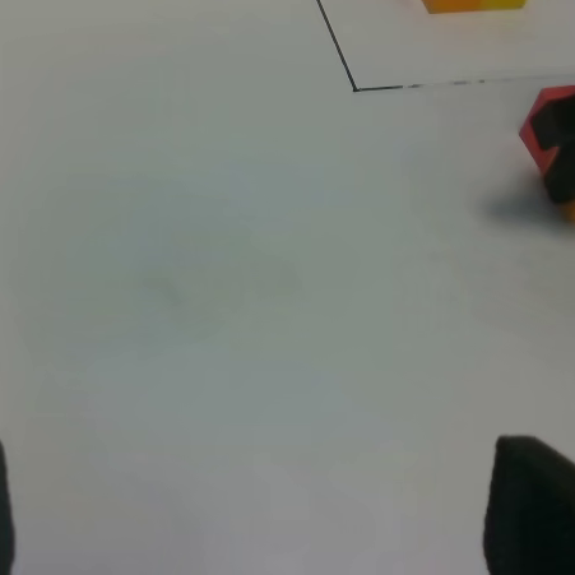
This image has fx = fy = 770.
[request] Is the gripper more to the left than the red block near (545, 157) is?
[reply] Yes.
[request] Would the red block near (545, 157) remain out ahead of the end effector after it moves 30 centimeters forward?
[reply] Yes.
